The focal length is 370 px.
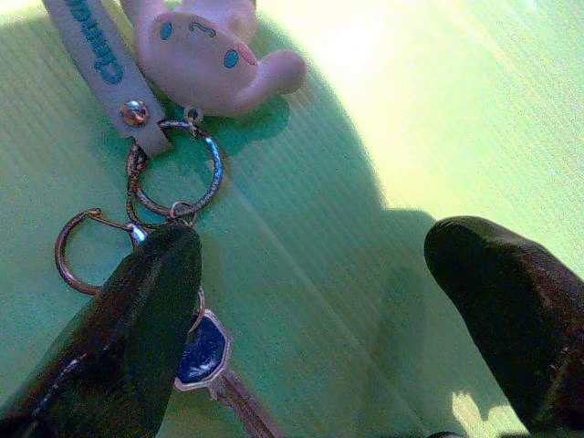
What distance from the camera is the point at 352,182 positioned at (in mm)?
116

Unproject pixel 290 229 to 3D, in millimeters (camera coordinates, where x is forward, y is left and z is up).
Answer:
(110, 1, -4)

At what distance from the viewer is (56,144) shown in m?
0.104

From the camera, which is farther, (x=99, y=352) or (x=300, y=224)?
(x=300, y=224)

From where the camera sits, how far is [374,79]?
124mm

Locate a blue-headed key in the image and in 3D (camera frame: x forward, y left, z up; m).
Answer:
(203,354), at (0.097, 0.023, -0.037)

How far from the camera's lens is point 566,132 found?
13.3cm

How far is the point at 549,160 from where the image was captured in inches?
5.10

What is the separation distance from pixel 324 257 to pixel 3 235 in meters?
0.087

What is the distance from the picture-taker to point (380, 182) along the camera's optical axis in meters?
0.117

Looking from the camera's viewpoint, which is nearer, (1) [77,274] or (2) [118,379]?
(2) [118,379]

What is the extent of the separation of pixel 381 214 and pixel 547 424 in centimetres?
6.6

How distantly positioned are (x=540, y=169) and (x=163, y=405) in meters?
0.136

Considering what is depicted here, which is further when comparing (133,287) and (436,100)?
(436,100)

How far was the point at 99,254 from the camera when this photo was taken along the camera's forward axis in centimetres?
10.0

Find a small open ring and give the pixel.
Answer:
(77, 251)

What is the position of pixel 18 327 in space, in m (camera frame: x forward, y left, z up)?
(0.094, 0.070, -0.028)

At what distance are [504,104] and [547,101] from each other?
0.72 inches

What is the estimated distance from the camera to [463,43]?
0.435 ft
